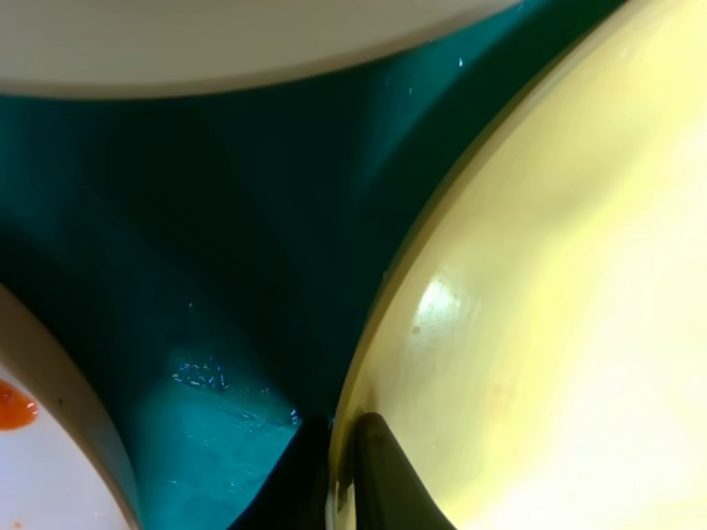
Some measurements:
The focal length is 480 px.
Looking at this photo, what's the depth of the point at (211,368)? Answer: Approx. 8.9 centimeters
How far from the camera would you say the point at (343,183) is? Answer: Approx. 7.8 centimeters
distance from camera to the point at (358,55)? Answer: Approx. 7.0 centimeters
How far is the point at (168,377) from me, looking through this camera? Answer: Approx. 8.9 centimeters
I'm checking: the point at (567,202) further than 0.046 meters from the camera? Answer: Yes
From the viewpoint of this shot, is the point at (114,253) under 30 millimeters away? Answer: No
